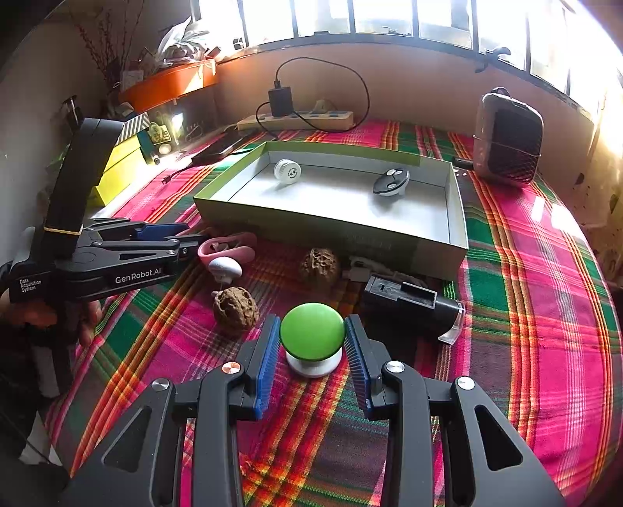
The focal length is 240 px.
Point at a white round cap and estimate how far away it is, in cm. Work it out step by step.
Position in the image: (287, 171)
Opposite edges: (274, 178), (299, 165)
Size in pixels = √((299 - 274)² + (178 - 165)²) = 28 px
True size ≈ 3.2 cm
Depth = focal length · true size / size in pixels = 240 · 3.2 / 28 = 27.4 cm
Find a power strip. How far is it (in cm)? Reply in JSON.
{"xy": [296, 119], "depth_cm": 42.3}
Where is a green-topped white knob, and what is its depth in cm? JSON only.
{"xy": [312, 332], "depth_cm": 11.4}
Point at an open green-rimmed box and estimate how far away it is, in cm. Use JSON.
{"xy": [331, 230], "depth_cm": 17.2}
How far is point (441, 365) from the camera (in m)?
0.12
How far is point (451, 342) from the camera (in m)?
0.12
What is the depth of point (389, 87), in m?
0.41
